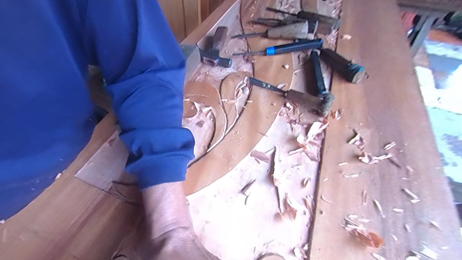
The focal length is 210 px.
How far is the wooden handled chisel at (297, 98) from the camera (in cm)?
42.9
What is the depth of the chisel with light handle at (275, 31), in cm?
59.2
